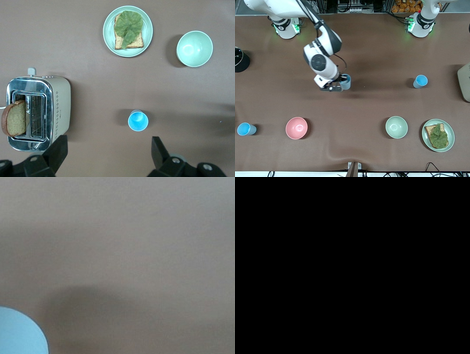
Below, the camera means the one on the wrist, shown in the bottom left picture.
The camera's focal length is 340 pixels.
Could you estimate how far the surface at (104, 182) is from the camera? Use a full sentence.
In camera coordinates, the surface at (104, 182) has a depth of 233 mm.
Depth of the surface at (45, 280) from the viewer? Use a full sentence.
From the viewpoint of this photo, the surface at (45, 280) is 244 mm away.
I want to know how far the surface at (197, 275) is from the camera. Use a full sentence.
The distance between the camera and the surface at (197, 275) comes out to 249 mm.
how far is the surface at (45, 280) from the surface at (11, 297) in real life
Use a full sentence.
The distance separating the surface at (11, 297) and the surface at (45, 280) is roughly 30 mm.
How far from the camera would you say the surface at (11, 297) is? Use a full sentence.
The estimated depth of the surface at (11, 297) from the camera is 245 mm.
